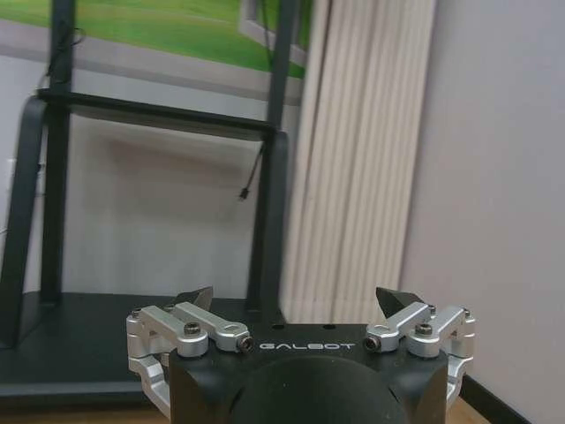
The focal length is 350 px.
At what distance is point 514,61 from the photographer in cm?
78.9

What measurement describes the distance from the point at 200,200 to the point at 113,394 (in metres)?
0.58

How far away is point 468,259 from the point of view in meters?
0.88

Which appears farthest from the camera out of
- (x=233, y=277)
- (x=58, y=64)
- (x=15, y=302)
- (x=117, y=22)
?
(x=233, y=277)

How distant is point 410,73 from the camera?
1014mm

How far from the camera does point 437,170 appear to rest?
997mm

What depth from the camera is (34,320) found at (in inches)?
30.67

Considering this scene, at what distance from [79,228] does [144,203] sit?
0.19 meters

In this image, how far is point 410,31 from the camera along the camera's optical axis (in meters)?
1.00

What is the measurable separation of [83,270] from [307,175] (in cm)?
69.7

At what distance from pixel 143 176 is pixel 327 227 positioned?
0.55m

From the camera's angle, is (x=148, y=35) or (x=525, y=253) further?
(x=148, y=35)

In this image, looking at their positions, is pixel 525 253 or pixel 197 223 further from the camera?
pixel 197 223

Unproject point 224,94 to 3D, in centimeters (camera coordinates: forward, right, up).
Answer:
(102.0, -15.7, 35.4)

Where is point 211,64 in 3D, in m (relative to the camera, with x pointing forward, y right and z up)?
(0.996, -0.191, 0.435)

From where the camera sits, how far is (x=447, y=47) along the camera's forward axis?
3.246 feet

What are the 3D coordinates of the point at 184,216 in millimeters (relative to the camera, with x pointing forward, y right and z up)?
(1043, -282, -7)

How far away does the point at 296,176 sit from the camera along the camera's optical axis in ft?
3.21

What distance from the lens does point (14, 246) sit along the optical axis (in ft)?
2.21

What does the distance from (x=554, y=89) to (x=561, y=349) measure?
20.27 inches

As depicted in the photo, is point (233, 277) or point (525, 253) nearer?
point (525, 253)

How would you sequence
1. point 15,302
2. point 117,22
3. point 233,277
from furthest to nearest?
point 233,277 > point 117,22 > point 15,302

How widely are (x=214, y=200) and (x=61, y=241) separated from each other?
0.42 meters
